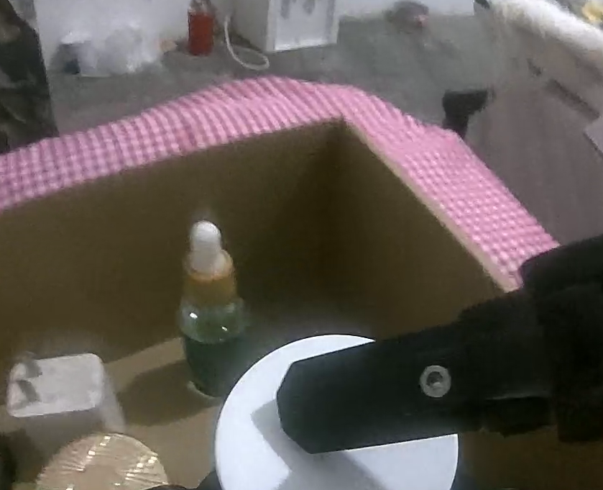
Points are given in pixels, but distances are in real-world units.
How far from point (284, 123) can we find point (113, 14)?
1.36 metres

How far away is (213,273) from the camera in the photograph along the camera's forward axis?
0.23 m

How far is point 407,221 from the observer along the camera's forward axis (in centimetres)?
20.9

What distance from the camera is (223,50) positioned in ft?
5.19

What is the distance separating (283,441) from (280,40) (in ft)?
5.36

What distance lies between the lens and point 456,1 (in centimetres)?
199.6

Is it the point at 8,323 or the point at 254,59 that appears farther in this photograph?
the point at 254,59

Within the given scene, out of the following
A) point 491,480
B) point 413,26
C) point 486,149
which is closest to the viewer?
point 491,480

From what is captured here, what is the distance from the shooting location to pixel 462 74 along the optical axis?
5.293 feet

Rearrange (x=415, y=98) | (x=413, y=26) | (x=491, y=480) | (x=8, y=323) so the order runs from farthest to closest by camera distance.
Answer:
(x=413, y=26), (x=415, y=98), (x=8, y=323), (x=491, y=480)

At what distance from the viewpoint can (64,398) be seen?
0.20 meters

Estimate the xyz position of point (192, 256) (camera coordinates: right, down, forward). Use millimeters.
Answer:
(-45, 4, 222)

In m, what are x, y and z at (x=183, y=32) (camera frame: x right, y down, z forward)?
(-0.383, -0.700, 1.631)

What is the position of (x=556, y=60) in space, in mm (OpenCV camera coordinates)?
(289, -228, 557)

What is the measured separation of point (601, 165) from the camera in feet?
1.81

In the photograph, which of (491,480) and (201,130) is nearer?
(491,480)

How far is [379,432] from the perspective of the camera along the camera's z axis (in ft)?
0.28

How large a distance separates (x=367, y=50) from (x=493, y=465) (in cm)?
165.0

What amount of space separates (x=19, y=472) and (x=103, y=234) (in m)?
0.12

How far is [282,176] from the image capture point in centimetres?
25.7

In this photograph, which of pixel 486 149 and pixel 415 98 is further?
pixel 415 98

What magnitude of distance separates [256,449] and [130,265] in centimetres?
16.5

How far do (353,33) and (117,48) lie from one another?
0.78 meters
